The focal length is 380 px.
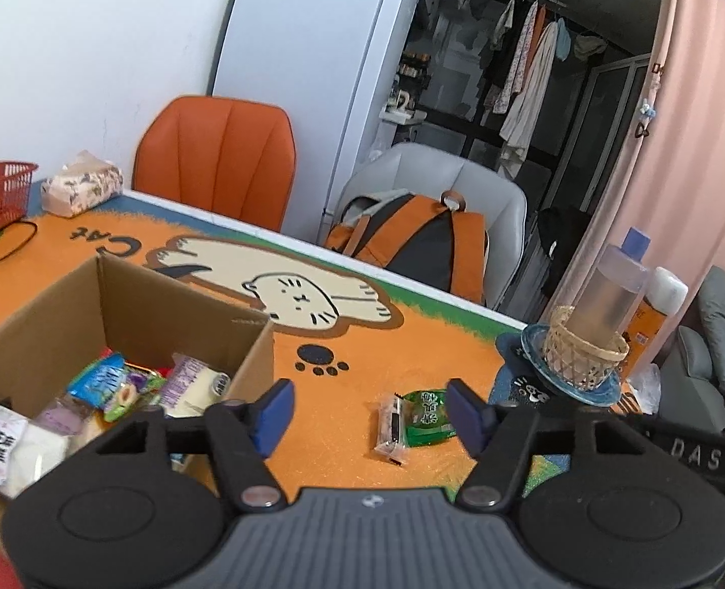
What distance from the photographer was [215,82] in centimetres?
101.7

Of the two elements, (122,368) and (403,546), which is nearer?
(403,546)

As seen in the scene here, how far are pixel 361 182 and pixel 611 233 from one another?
1.150m

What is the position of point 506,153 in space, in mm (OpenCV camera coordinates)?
(988, -977, 2347)

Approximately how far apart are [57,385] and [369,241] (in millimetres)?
663

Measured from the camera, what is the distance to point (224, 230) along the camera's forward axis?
55.4 centimetres

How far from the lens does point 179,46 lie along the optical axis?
822mm

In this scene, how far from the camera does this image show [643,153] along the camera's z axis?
115.9 cm

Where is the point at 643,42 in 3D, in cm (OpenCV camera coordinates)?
(208.5, -189.9, 173.3)

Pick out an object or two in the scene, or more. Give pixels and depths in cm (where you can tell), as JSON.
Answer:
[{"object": "clear-wrapped dark bar", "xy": [391, 430]}, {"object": "cardboard box", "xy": [188, 303], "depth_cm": 23.8}, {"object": "green packet", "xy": [428, 417], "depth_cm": 30.0}, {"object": "backpack", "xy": [416, 243], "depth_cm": 79.3}]

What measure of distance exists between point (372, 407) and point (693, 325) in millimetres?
2130

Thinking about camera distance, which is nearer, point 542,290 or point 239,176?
point 239,176

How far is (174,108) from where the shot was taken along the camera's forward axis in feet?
2.983

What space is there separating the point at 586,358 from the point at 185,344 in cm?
40.8

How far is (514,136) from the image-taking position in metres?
2.197

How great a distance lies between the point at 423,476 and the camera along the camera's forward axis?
0.276 metres

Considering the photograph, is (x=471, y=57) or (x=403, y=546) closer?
(x=403, y=546)

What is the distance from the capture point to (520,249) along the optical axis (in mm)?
791
